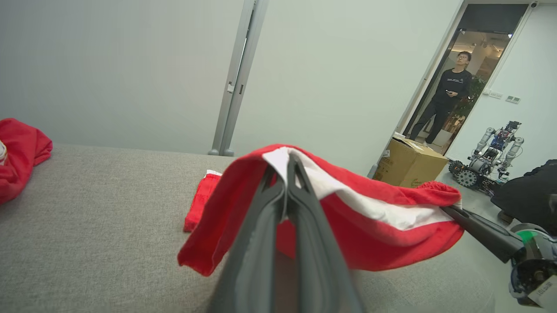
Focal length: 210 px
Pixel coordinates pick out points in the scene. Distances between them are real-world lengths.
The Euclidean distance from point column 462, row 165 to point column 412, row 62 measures 75.5 inches.
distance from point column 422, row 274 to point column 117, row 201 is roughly 18.2 inches
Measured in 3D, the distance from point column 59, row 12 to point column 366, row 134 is 44.9 inches.
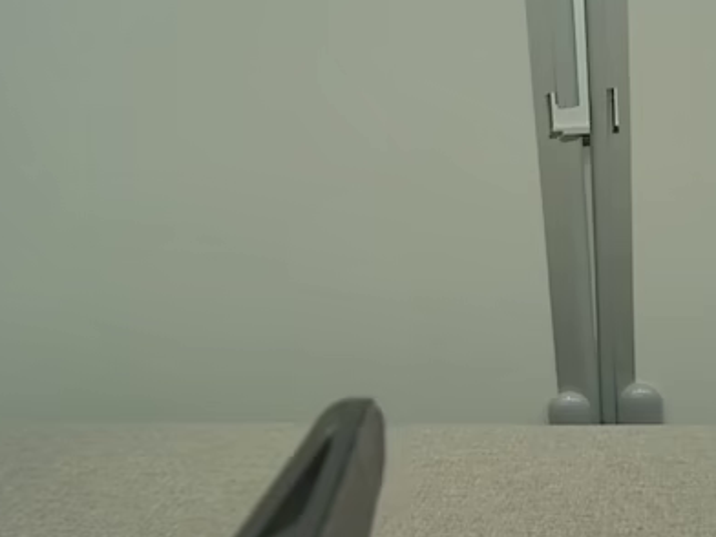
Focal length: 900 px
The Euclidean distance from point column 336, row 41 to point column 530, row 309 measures 9.9 inches.
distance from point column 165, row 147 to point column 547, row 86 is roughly 12.0 inches
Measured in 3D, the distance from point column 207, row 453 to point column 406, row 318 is 11.9 inches.
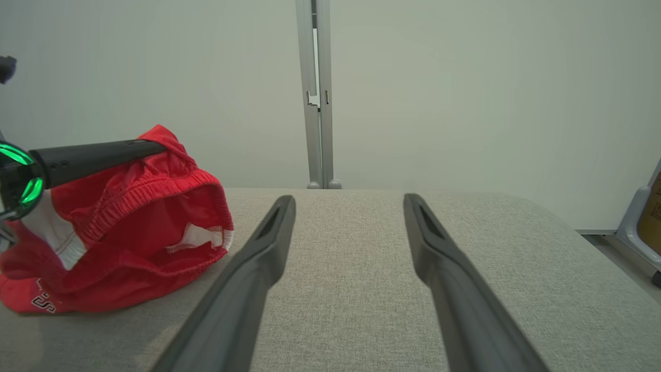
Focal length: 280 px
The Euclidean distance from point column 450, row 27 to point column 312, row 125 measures 15.4 inches.
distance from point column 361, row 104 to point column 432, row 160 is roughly 9.8 inches
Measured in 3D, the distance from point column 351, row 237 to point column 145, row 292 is 8.7 inches.
